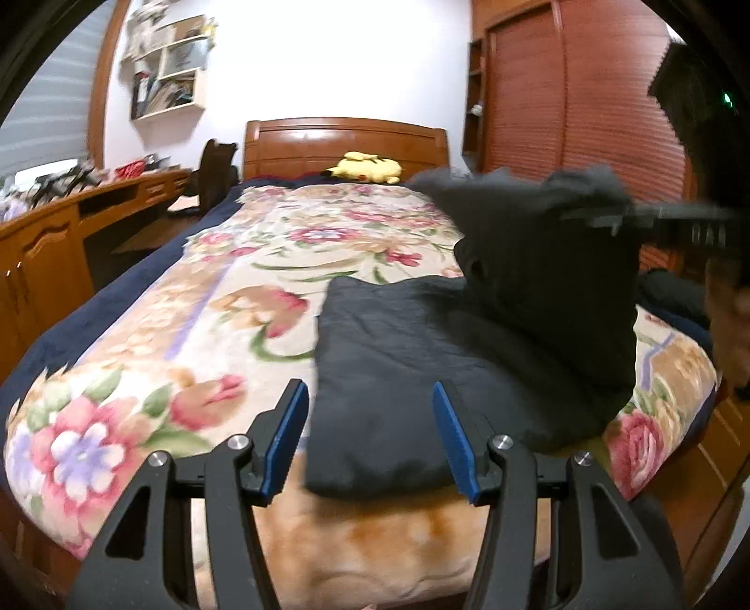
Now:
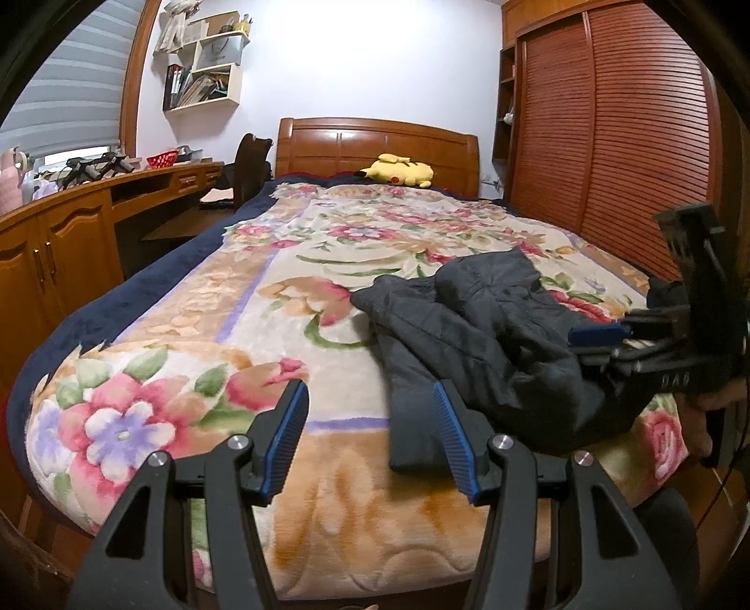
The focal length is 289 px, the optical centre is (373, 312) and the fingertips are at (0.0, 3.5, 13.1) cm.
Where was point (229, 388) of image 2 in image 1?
[172, 408]
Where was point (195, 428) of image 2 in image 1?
[141, 448]
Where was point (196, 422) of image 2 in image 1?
[142, 443]
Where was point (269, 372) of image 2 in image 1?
[210, 390]
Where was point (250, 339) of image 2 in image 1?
[196, 356]
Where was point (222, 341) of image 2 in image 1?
[171, 359]
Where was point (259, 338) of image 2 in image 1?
[205, 354]
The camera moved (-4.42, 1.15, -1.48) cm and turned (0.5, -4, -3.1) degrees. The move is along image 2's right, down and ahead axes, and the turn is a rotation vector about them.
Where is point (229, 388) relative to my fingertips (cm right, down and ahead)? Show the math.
Same point in image 1: (172, 408)
Lens distortion: too large to triangulate
Estimated depth ≈ 24.3 cm
Right of the camera ≈ -13.7 cm
Down from the camera ≈ 7.2 cm
Offset = (right, down, depth) - fingertips = (-13.7, 7.2, 24.3) - (0.0, 3.5, 13.1) = (-13.7, 3.7, 11.2) cm
Is that point where the fingertips would close? no
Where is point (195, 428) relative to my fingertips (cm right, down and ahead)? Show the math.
Same point in image 1: (141, 448)
Lens distortion: too large to triangulate
Estimated depth ≈ 19.3 cm
Right of the camera ≈ -14.9 cm
Down from the camera ≈ 9.7 cm
Offset = (right, down, depth) - fingertips = (-14.9, 9.7, 19.3) - (0.0, 3.5, 13.1) = (-14.9, 6.2, 6.2) cm
Is that point where the fingertips would close? no
